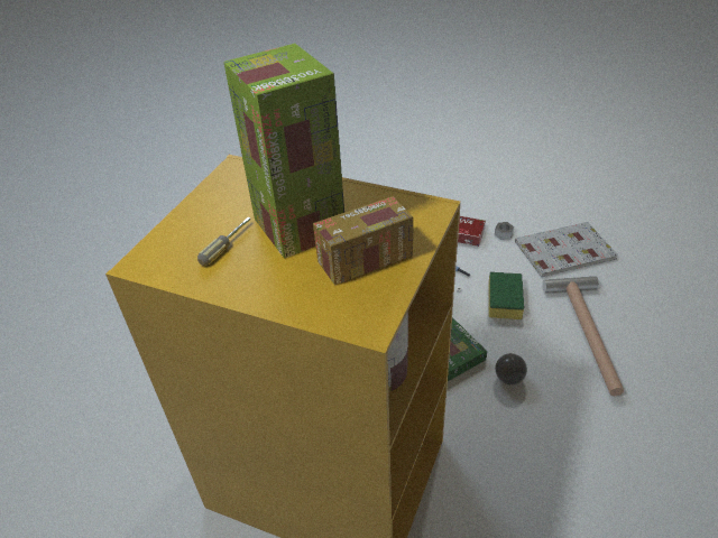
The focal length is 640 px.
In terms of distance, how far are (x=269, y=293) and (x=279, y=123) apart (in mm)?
167

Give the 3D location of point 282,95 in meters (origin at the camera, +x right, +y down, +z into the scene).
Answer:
(-0.067, -0.152, 0.562)

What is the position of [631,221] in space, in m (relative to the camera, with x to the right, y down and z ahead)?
(0.640, -0.112, 1.480)

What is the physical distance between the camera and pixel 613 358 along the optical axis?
1181 mm

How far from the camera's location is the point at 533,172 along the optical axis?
5.412ft

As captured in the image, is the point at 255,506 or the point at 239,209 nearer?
the point at 239,209

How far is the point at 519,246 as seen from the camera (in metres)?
1.427

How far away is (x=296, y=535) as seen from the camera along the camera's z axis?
929 mm

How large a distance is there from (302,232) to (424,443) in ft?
1.774

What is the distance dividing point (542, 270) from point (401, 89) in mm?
928

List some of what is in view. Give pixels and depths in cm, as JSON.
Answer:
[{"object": "hammer", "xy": [588, 324], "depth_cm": 121.4}, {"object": "ball", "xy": [511, 369], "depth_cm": 111.1}, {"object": "sponge", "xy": [505, 295], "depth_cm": 127.0}, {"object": "box", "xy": [287, 142], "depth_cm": 59.3}]

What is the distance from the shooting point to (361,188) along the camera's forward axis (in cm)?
76.4

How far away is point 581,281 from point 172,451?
0.852m

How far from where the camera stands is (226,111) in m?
1.965

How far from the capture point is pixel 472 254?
4.649 ft

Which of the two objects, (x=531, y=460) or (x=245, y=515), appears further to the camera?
(x=531, y=460)

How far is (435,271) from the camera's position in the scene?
2.675 feet
